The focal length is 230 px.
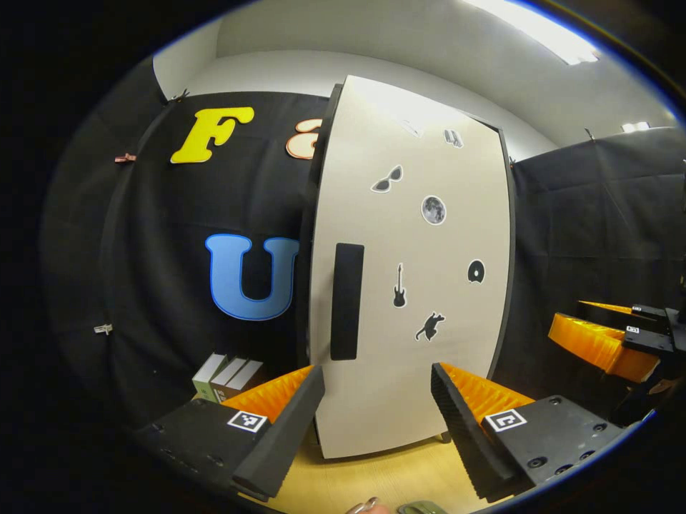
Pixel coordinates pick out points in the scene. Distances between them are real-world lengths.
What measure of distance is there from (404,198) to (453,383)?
11.42 inches

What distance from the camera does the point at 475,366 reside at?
0.342 meters

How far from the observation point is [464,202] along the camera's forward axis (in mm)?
341

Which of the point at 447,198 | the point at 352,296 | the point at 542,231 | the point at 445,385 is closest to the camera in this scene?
the point at 445,385

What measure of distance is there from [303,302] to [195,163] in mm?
767

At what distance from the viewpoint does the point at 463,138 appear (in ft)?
1.136

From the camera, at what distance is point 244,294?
69.8cm

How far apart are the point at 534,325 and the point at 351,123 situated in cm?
120.0

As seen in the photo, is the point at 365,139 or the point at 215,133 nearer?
the point at 365,139

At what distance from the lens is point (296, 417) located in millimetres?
91

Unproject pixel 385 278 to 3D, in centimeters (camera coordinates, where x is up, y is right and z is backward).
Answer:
(-3.4, 6.0, -31.6)

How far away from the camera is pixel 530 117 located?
46.08 inches

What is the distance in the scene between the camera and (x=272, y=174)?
72.7 cm

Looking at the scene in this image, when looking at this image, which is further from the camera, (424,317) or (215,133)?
(215,133)

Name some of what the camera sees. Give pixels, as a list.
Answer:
- wooden table (378,478)

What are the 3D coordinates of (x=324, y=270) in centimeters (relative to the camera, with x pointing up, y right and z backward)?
(-2.1, -2.4, -29.7)

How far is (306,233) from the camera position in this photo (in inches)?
12.01

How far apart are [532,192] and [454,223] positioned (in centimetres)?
103.2
